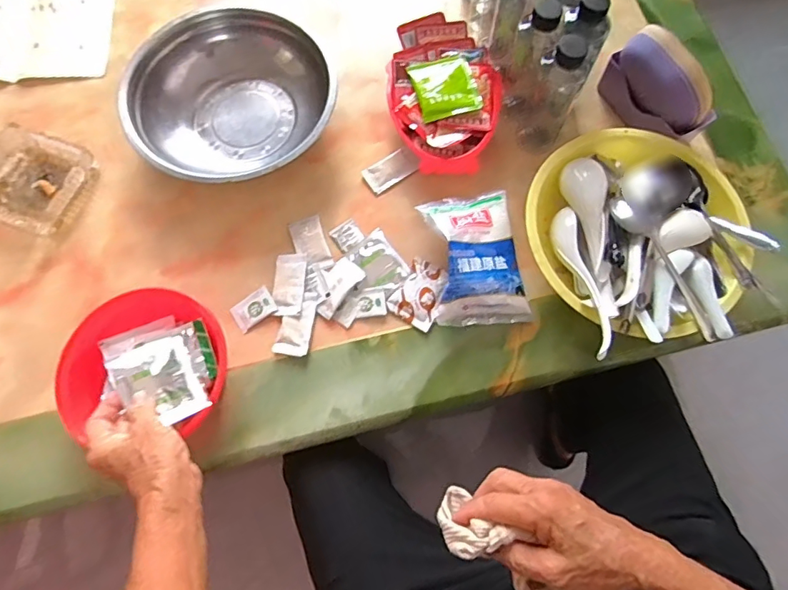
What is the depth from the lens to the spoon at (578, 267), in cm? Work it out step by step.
Edge pixels: (557, 212), (610, 345)
Physical span across the view ≈ 15.8 cm
Span in pixels = √((610 − 557)² + (345 − 212)²) = 143 px
Focal length ≈ 500 px
Depth = focal length × physical span ÷ span in pixels = 500 × 15.8 ÷ 143 = 55.2 cm
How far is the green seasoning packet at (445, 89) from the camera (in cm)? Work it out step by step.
Edge pixels: (415, 94), (477, 79)
Physical span across the view ≈ 8.2 cm
Span in pixels = √((477 − 415)² + (94 − 79)²) = 64 px
Depth = focal length × physical span ÷ span in pixels = 500 × 8.2 ÷ 64 = 64.1 cm
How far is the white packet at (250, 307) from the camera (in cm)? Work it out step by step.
Edge pixels: (234, 321), (272, 297)
Physical span across the view ≈ 5.4 cm
Span in pixels = √((272 − 234)² + (321 − 297)²) = 45 px
Depth = focal length × physical span ÷ span in pixels = 500 × 5.4 ÷ 45 = 60.0 cm
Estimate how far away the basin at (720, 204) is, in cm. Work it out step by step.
Edge pixels: (525, 221), (751, 221)
Physical span across the view ≈ 26.8 cm
Span in pixels = 751 − 525 = 226 px
Depth = focal length × physical span ÷ span in pixels = 500 × 26.8 ÷ 226 = 59.3 cm
